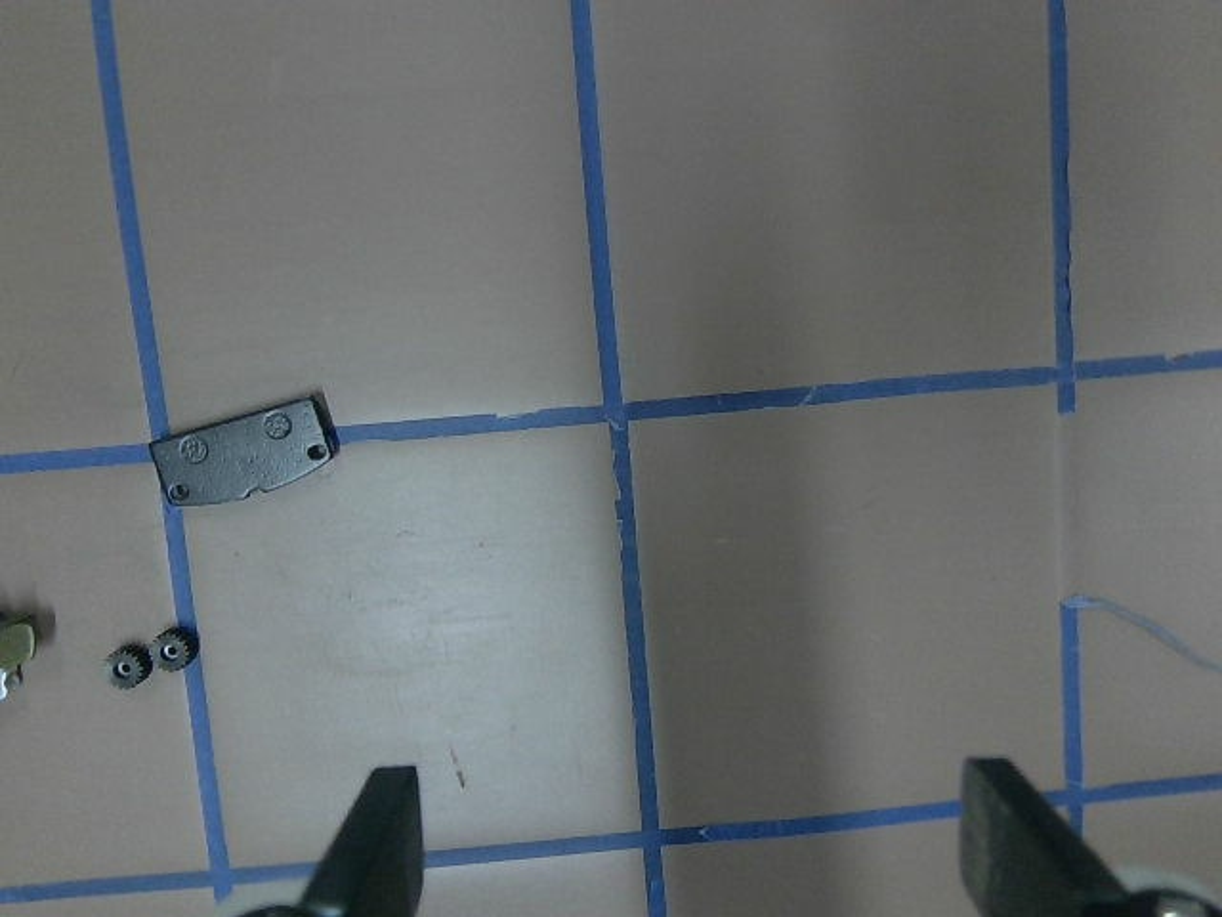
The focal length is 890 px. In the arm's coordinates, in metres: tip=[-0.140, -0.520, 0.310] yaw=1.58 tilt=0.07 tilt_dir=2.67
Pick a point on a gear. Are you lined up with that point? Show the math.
Gear: at (128, 663)
Going straight down, the gripper lands at: (626, 537)
Offset right in the picture ≈ -0.266 m
Offset up in the picture ≈ -0.059 m
Picture right, in the arm's axes = (cos(yaw), sin(yaw)) = (cos(1.58), sin(1.58)) = (-0.009, 1.000)
Picture up, in the arm's axes = (-sin(yaw), cos(yaw)) = (-1.000, -0.009)
Move = offset right * picture right + offset up * picture up = -0.266 * (-0.009, 1.000) + (-0.059) * (-1.000, -0.009) = (0.061, -0.265) m
New position = tip + move = (-0.140, -0.520) + (0.061, -0.265) = (-0.079, -0.785) m
Distance to move = sqrt(0.061^2 + (-0.265)^2) = 0.272 m
Lined up (within 0.02 m)? 0.272 >= 0.02, so no
